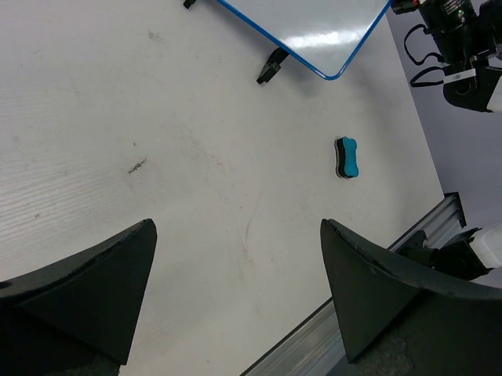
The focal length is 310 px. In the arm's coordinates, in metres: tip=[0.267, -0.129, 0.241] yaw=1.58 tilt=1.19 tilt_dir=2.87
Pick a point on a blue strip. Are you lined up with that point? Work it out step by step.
Blue strip: pixel (278, 42)
Spot straight below the gripper: (126, 243)
Offset right in the image ≈ 0.165 m
Offset up in the image ≈ 0.287 m
Image right, in the arm's axes = (cos(yaw), sin(yaw)) = (cos(1.58), sin(1.58)) = (-0.009, 1.000)
Image up, in the arm's axes = (-sin(yaw), cos(yaw)) = (-1.000, -0.009)
Move = offset right · image right + offset up · image up = 0.165 · (-0.009, 1.000) + 0.287 · (-1.000, -0.009) = (-0.288, 0.162) m
Target = tip + move = (0.267, -0.129) + (-0.288, 0.162) = (-0.021, 0.033) m
Distance to move = √((-0.288)² + 0.162²) = 0.330 m
Lined up (within 0.02 m)? 0.330 ≥ 0.02, so no
